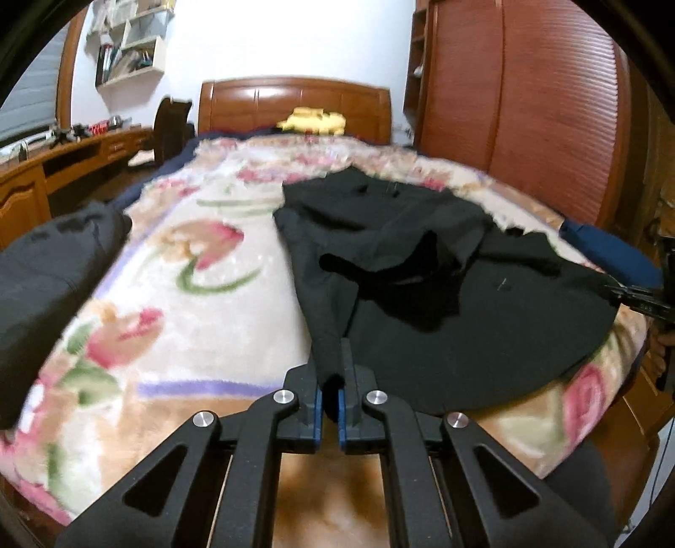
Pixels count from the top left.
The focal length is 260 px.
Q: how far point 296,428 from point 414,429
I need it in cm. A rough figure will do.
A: 3 centimeters
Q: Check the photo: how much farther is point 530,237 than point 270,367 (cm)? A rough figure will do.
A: 16 centimeters
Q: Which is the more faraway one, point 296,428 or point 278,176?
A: Point 278,176
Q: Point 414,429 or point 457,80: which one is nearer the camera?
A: Point 414,429
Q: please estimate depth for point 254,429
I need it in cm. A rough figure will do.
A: 6 centimeters
